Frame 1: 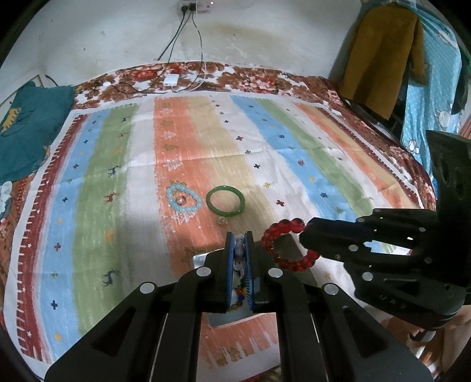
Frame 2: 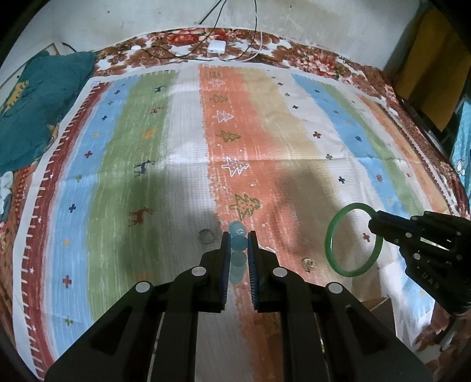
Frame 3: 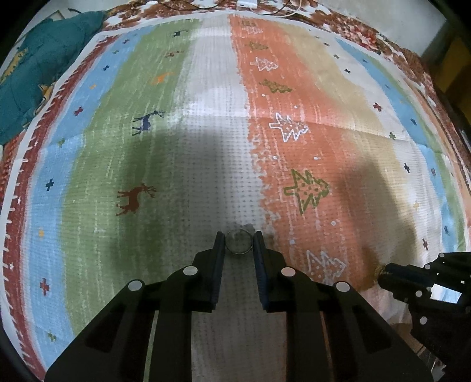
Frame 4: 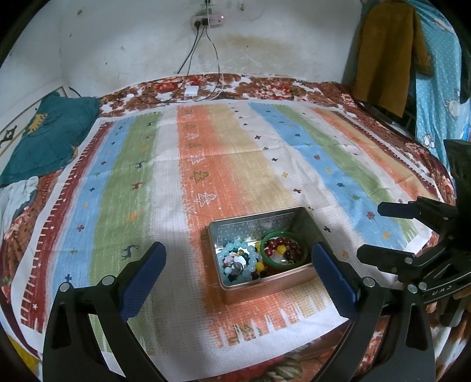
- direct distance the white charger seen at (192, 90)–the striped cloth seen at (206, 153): 60.0 centimetres
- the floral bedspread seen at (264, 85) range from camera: 91.5 centimetres
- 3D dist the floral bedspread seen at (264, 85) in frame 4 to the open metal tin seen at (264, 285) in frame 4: 104.9 centimetres
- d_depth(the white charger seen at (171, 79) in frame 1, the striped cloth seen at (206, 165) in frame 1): 31.1 centimetres
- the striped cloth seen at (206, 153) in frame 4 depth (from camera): 44.6 centimetres
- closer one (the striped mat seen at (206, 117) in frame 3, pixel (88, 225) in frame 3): Pixel (88, 225) in frame 3
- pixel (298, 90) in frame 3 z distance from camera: 19.3 centimetres
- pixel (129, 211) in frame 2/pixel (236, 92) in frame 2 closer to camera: Pixel (129, 211) in frame 2
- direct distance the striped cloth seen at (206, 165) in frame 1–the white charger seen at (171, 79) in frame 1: 63.6 centimetres
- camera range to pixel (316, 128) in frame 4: 63.2 centimetres
